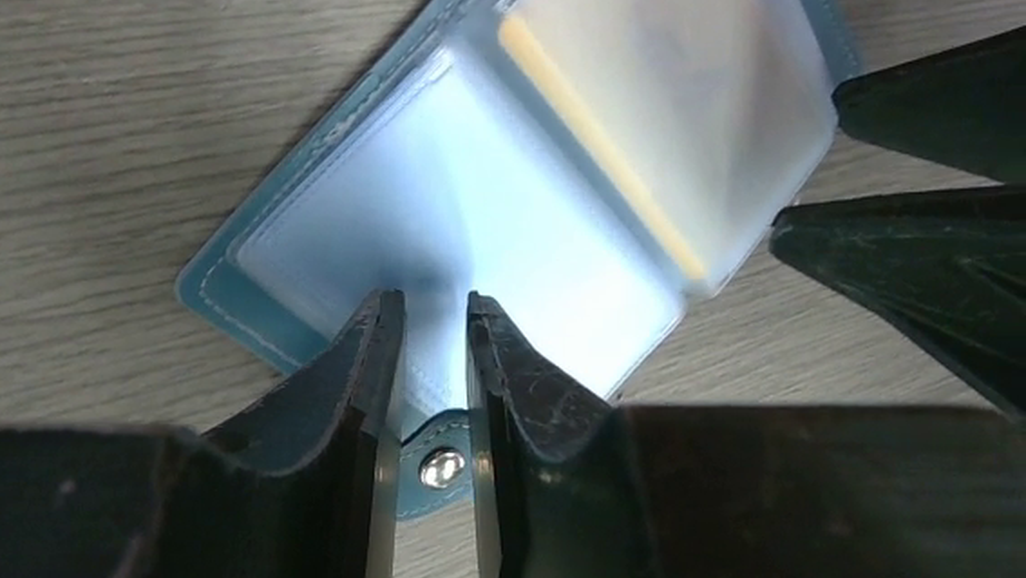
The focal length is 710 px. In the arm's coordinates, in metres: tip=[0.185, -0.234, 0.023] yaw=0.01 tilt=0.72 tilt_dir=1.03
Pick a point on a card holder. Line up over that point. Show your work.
Card holder: pixel (589, 129)
Going straight down, the gripper lands at: (424, 304)
Offset right in the image ~ 0.034 m
Offset up in the image ~ 0.037 m
Image right, in the arm's axes = (cos(yaw), sin(yaw)) = (cos(0.01), sin(0.01)) = (1.000, 0.010)
Image up, in the arm's axes = (-sin(yaw), cos(yaw)) = (-0.010, 1.000)
Move = offset right * image right + offset up * image up = 0.034 * (1.000, 0.010) + 0.037 * (-0.010, 1.000) = (0.034, 0.037) m
New position = tip + move = (0.185, -0.234) + (0.034, 0.037) = (0.219, -0.197) m
Length of the move = sqrt(0.034**2 + 0.037**2) = 0.050 m
Lined up to begin with (within 0.02 m)? 0.050 >= 0.02, so no
